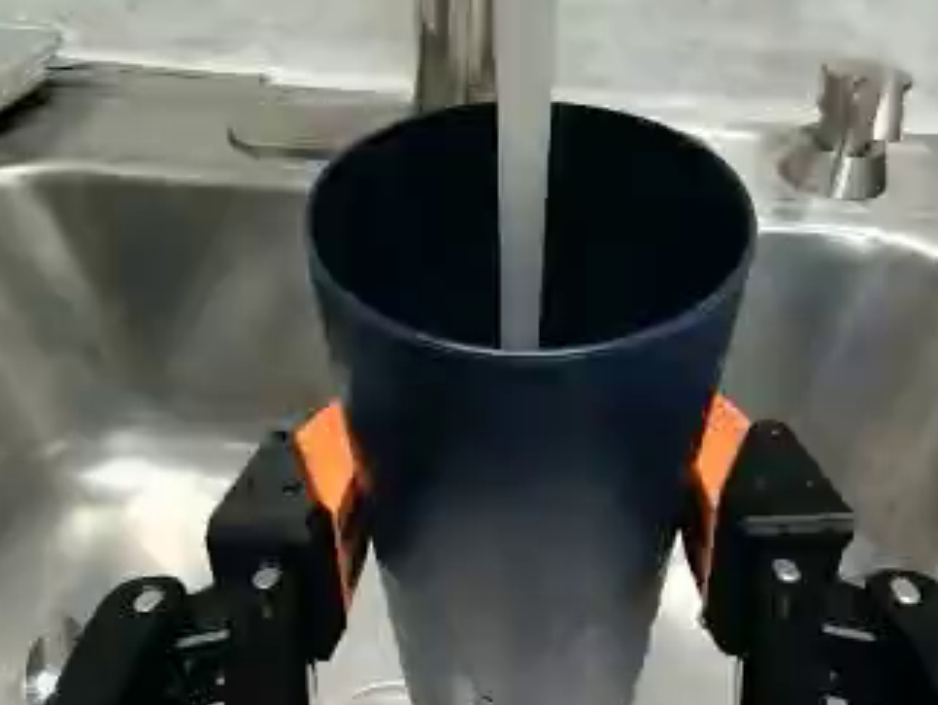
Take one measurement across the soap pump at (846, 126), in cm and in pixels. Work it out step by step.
True span ≈ 6.6 cm
Edge pixels: (824, 196), (866, 63)
Span in pixels = sqrt((866 - 824)^2 + (196 - 63)^2) = 139 px
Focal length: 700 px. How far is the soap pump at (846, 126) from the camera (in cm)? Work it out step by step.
Distance from the camera = focal length * true span / span in pixels = 700 * 6.6 / 139 = 33.2 cm
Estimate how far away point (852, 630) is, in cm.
11.7
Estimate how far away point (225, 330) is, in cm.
39.9
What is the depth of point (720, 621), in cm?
13.3
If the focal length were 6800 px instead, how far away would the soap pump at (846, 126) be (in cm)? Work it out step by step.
Distance from the camera = focal length * true span / span in pixels = 6800 * 6.6 / 139 = 322.9 cm
